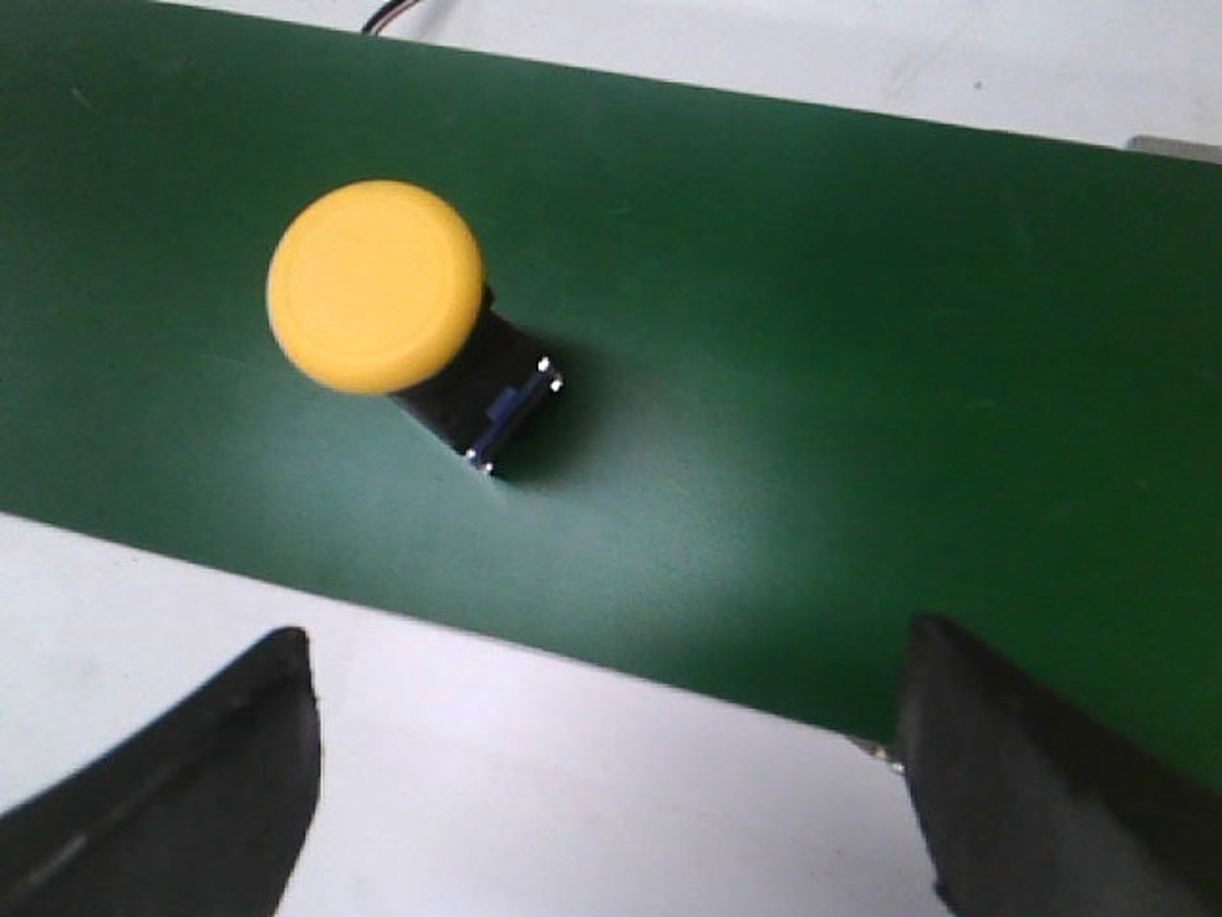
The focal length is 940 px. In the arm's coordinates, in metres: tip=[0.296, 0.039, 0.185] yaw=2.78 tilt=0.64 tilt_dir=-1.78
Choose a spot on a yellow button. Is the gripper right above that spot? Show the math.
Yellow button: at (375, 277)
Where the gripper would land: (675, 695)
Offset right in the image ≈ -0.041 m
Offset up in the image ≈ 0.067 m
Image right, in the arm's axes = (cos(yaw), sin(yaw)) = (cos(2.78), sin(2.78)) = (-0.935, 0.354)
Image up, in the arm's axes = (-sin(yaw), cos(yaw)) = (-0.354, -0.935)
Move = offset right * image right + offset up * image up = -0.041 * (-0.935, 0.354) + 0.067 * (-0.354, -0.935) = (0.015, -0.077) m
New position = tip + move = (0.296, 0.039) + (0.015, -0.077) = (0.311, -0.038) m
Distance to move = sqrt(0.015^2 + (-0.077)^2) = 0.078 m
Lined up (within 0.02 m)? 0.078 >= 0.02, so no
